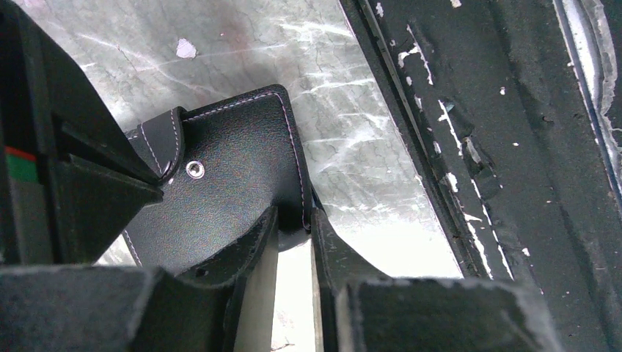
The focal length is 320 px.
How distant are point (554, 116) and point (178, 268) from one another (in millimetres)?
190

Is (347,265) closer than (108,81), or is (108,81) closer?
(347,265)

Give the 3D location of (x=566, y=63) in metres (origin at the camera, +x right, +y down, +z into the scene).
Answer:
(0.104, -0.046, 0.127)

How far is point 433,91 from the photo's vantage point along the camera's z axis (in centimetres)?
13.7

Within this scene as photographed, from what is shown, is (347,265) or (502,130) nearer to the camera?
(347,265)

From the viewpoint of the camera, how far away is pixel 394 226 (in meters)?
0.159

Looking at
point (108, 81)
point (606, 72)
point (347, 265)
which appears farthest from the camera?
point (108, 81)

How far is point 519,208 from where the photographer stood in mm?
146

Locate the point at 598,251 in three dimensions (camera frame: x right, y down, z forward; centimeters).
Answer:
(13.4, 3.4, 14.6)

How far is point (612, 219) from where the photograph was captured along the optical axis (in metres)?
0.141

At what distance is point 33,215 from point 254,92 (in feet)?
0.339

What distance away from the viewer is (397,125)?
14.5 centimetres

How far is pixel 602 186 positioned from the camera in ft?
0.451

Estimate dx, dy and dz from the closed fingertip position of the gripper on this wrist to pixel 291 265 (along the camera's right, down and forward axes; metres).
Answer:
(-0.004, 0.031, 0.025)

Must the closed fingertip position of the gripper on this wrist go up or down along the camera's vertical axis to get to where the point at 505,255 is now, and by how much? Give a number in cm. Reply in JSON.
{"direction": "down", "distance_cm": 2.1}

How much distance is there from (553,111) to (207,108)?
15.0 centimetres

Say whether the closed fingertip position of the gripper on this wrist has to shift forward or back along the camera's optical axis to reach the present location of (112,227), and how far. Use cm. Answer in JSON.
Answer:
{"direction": "back", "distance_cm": 6.9}

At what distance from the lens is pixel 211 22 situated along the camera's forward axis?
0.144 meters

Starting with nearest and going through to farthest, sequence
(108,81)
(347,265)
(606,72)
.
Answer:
1. (347,265)
2. (606,72)
3. (108,81)

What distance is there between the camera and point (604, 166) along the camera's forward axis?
13.5 centimetres

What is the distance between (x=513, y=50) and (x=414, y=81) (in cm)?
4.0

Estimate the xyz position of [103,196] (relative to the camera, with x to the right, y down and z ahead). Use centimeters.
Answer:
(-5.1, 0.5, 7.8)

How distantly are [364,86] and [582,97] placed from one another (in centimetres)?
8.9

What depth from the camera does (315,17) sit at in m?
0.137

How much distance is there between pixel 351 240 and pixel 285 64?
0.305 feet

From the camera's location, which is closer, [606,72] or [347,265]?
[347,265]

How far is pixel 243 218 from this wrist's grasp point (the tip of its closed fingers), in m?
0.026
